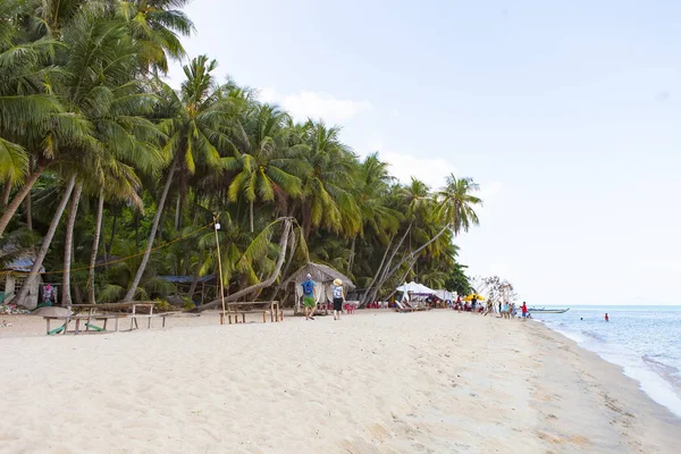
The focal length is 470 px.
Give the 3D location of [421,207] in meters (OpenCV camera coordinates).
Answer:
(6.23, -1.53, 36.38)

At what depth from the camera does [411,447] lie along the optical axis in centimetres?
441

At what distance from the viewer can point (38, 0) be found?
15.5m

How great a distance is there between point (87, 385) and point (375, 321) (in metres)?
13.2

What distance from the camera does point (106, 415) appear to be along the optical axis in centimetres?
400

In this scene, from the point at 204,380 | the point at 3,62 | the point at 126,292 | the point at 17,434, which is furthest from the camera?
the point at 126,292

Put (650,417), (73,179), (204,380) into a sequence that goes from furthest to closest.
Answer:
(73,179)
(650,417)
(204,380)

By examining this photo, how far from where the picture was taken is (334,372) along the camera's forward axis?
6508 mm

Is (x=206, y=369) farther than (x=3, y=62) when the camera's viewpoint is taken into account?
No

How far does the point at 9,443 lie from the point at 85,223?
78.9ft

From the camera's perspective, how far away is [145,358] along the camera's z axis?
6582 millimetres

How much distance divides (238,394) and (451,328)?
42.7ft

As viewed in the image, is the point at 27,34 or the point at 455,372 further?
the point at 27,34

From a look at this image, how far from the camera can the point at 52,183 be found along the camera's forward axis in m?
24.5

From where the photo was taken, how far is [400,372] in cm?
707

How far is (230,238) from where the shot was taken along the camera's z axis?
21.3 m

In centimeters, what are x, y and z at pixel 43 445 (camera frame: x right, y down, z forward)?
(-205, 151, 327)

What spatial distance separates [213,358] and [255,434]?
288 cm

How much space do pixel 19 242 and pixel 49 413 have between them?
1755cm

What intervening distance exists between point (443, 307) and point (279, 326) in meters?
33.2

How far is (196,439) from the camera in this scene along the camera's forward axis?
3.74m

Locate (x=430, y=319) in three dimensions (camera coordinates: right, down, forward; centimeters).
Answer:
(410, 420, 2153)

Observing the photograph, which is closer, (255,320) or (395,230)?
(255,320)
